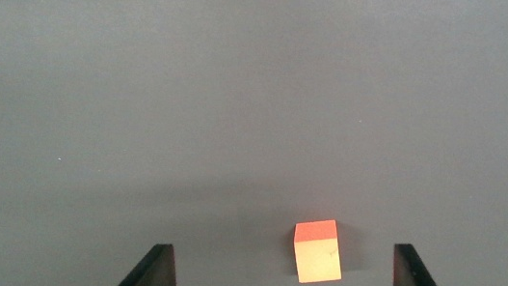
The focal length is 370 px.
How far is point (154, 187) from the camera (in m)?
0.577
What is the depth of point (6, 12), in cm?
53.9
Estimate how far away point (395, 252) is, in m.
0.165
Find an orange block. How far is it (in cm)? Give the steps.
Position in the image: (316, 253)
Edge pixels: (313, 222), (319, 280)
Apparent size = √((319 - 313)² + (280 - 222)²) = 58 px
Physical size ≈ 8.1 cm
Distance = focal length × physical size / apparent size = 370 × 8.1 / 58 = 51.7 cm
